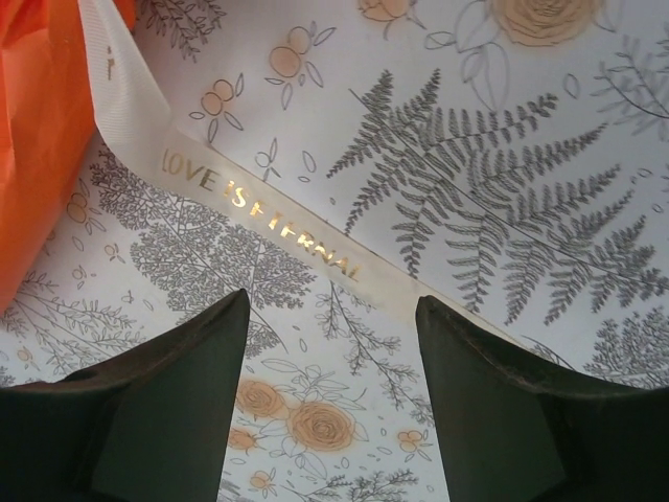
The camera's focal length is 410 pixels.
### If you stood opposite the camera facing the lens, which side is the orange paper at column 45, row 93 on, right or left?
right

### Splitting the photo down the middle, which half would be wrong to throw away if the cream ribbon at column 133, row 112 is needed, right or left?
left

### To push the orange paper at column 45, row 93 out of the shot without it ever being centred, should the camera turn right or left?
right

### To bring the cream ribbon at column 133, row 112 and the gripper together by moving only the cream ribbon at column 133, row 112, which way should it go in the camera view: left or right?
right

